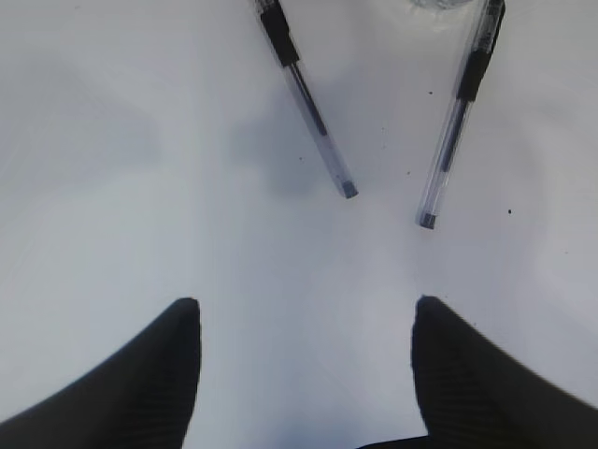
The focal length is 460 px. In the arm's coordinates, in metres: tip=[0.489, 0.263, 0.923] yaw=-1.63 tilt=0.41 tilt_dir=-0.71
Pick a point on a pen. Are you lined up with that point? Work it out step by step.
Pen: pixel (474, 81)
Where the gripper would land: (239, 252)
Error right in the image ≈ 0.143 m
Error up in the image ≈ 0.104 m
Image right, in the arm's axes = (cos(yaw), sin(yaw)) = (cos(-1.63), sin(-1.63)) = (-0.059, -0.998)
Image up, in the arm's axes = (-sin(yaw), cos(yaw)) = (0.998, -0.059)
Move = error right × image right + error up × image up = 0.143 × (-0.059, -0.998) + 0.104 × (0.998, -0.059) = (0.095, -0.149) m
Goal = tip + move = (0.489, 0.263) + (0.095, -0.149) = (0.584, 0.114) m
Length of the move = √(0.095² + (-0.149)²) = 0.177 m
Lined up (within 0.02 m)? 0.177 ≥ 0.02, so no
